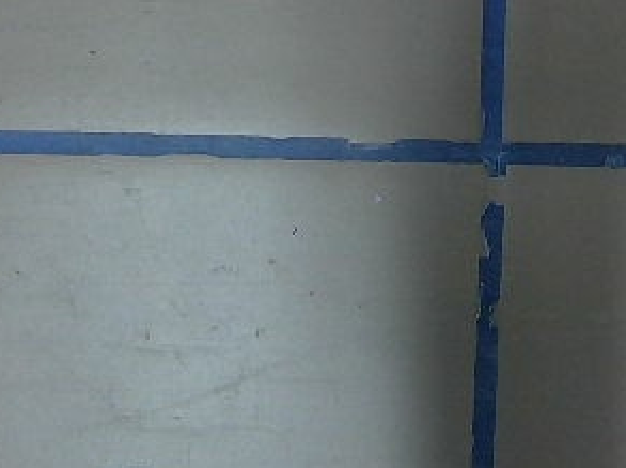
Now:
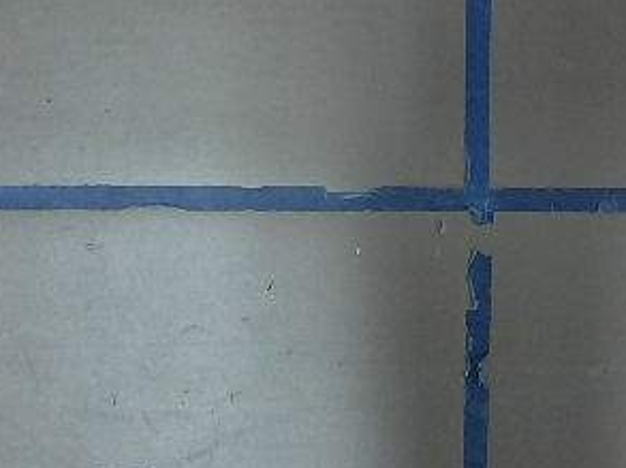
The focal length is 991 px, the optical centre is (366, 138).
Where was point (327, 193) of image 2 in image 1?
[351, 144]
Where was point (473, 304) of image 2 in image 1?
[485, 251]
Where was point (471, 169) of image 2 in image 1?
[486, 124]
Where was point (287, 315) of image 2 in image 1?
[310, 258]
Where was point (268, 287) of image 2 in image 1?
[293, 232]
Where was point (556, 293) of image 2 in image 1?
[564, 243]
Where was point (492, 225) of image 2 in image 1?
[505, 177]
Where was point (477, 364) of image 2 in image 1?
[488, 308]
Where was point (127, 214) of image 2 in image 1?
[163, 161]
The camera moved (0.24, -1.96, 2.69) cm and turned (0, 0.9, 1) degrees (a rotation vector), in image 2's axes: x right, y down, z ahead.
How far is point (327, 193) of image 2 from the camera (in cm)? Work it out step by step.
In image 1: (351, 144)
Lens distortion: small
Corrected for the turn = (351, 144) rotated by (0, -0.9, -1) degrees = (336, 144)
Shift in y = 144 - 193 = -49 px
Pixels from centre = 144 - 138 = 6 px
Depth = (focal length · move down - pixels from centre · move ahead) / shift = (991 · (-1.96) - 6 · 2.69) / (-49) = (-1942.36 - 16.14) / (-49) = -1958.5 / (-49) = 40.0 cm
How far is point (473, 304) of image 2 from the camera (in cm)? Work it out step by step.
In image 1: (485, 251)
Lens distortion: small
Corrected for the turn = (485, 251) rotated by (0, -0.9, -1) degrees = (471, 249)
Shift in y = 249 - 304 = -55 px
Pixels from centre = 249 - 138 = 111 px
Depth = (focal length · move down - pixels from centre · move ahead) / shift = (991 · (-1.96) - 111 · 2.69) / (-55) = (-1942.36 - 298.59) / (-55) = -2240.95 / (-55) = 40.7 cm
